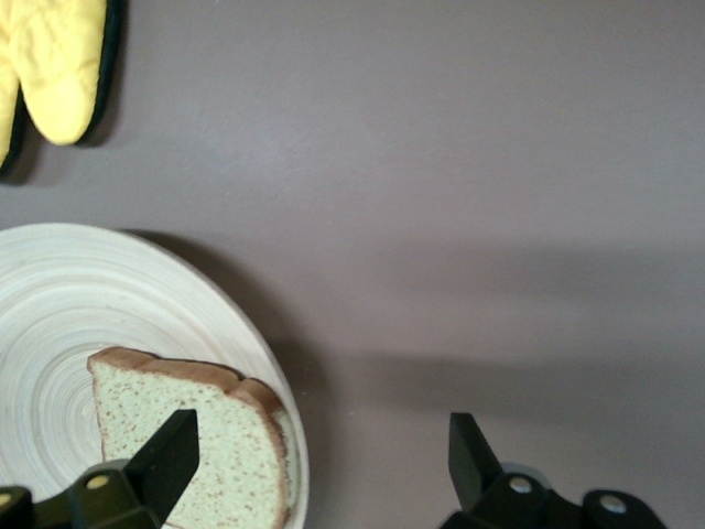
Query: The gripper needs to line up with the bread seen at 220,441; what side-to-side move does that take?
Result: 6.5 cm left
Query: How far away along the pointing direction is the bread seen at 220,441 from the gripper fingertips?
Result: around 7.3 cm
